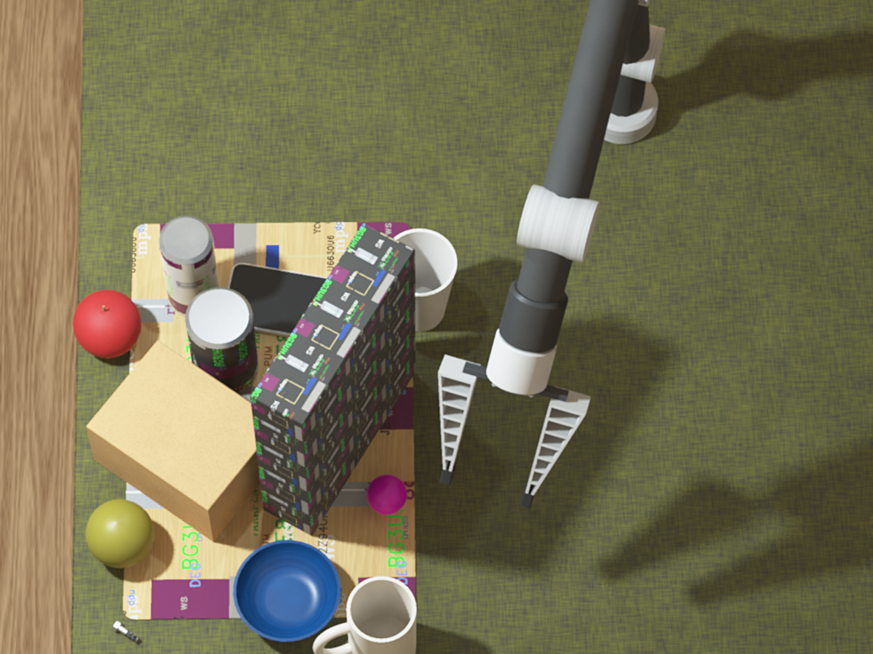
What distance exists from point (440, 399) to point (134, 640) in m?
0.420

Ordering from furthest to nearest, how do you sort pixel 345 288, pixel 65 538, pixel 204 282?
1. pixel 65 538
2. pixel 204 282
3. pixel 345 288

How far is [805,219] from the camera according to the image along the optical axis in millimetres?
3373

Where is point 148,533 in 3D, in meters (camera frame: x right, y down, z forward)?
(-0.279, 0.200, 3.174)

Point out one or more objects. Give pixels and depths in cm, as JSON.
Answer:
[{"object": "bolt", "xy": [124, 631], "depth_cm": 317.8}]

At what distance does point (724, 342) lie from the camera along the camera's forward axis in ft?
10.877

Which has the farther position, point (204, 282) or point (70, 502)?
point (70, 502)

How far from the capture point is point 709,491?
3.249 meters

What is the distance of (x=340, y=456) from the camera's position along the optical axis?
3.167 metres

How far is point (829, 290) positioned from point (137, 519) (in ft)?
2.447

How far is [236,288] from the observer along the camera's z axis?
3326mm

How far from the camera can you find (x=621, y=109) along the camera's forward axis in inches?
132.54

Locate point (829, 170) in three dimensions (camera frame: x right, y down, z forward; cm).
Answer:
(40.7, -16.2, 339.6)

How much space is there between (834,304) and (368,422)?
19.70 inches

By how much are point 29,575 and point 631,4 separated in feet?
5.085

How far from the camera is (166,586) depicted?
10.508 ft

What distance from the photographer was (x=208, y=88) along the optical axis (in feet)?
11.260

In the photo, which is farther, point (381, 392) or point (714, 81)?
point (714, 81)
